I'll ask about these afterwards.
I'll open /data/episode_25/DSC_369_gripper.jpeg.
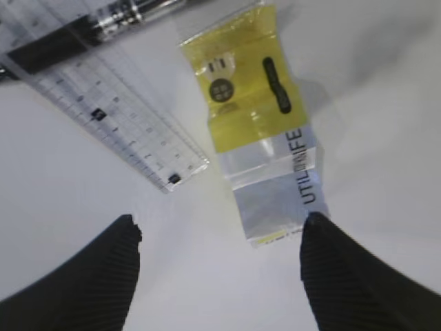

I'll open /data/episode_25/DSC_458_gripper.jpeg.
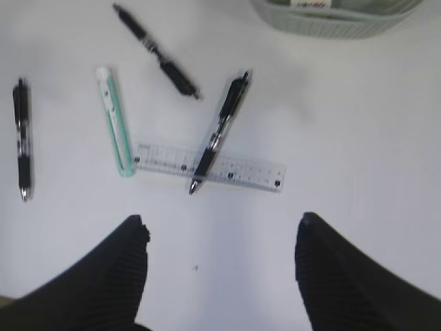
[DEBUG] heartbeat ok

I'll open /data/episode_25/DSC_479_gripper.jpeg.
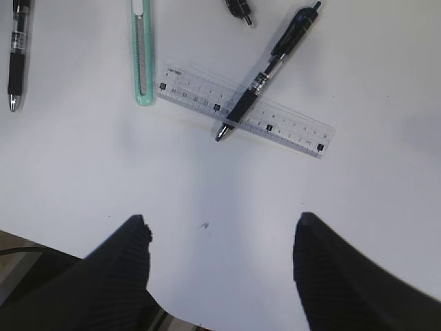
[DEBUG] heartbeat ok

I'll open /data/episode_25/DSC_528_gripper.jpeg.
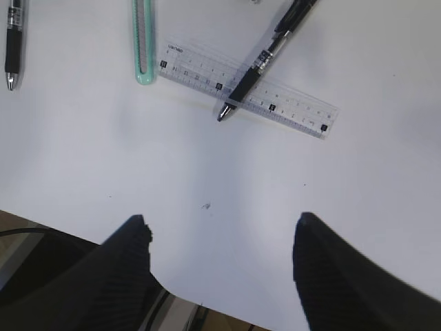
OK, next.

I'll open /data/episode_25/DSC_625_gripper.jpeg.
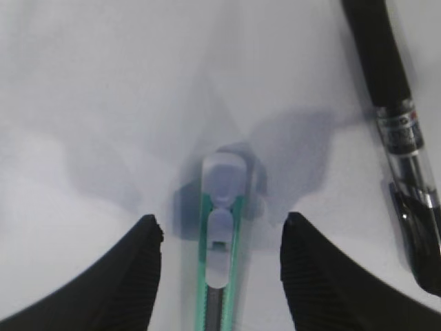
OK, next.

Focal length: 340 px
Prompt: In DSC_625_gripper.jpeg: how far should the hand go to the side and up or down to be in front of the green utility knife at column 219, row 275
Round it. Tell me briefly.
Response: Translate 0.00 metres to the right and 0.02 metres down.

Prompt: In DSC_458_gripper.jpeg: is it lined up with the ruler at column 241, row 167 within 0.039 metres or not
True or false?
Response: False

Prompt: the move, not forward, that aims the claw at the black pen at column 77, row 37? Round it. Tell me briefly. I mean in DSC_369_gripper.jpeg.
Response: Just 0.05 metres to the left and 0.06 metres up.

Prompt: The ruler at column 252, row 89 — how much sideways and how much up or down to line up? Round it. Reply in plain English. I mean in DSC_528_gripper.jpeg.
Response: Needs 0.03 metres to the right and 0.00 metres up to point at the ruler at column 252, row 89.

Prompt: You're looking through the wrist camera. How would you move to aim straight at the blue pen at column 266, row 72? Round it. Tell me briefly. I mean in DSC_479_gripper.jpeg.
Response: Roughly 0.05 metres to the right and 0.01 metres up.

